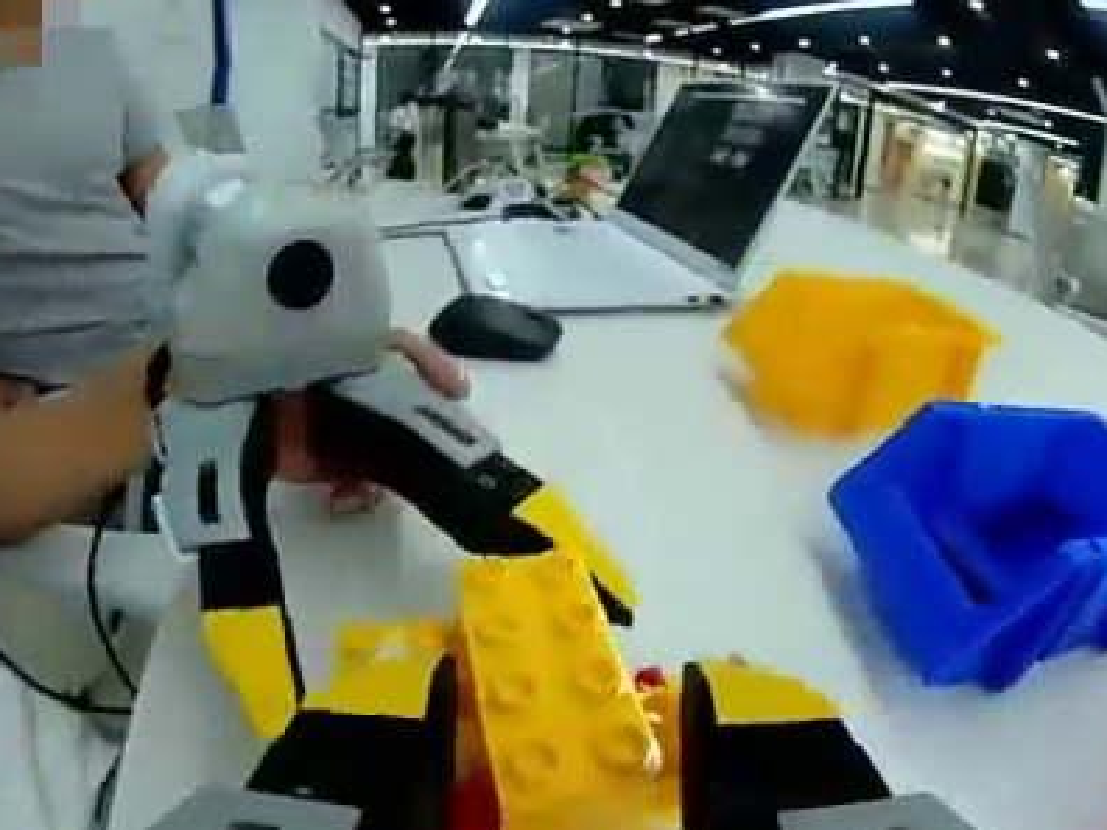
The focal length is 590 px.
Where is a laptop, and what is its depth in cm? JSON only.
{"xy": [694, 199], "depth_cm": 64.5}
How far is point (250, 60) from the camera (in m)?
3.13
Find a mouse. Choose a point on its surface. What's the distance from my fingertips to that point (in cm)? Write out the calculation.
Where the fingertips would meet: at (614, 626), depth ≈ 12.8 cm
Mouse: at (498, 325), depth ≈ 41.6 cm
Forward = object depth - fingertip depth = 41.6 - 12.8 = 28.8 cm
Right of the fingertips ≈ -5.9 cm
Down from the fingertips ≈ -9.8 cm
Distance = √(forward² + right² + down²) = √(28.8² + (-5.9)² + (-9.8)²) = 31.0 cm
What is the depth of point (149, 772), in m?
0.12
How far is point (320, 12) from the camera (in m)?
4.41
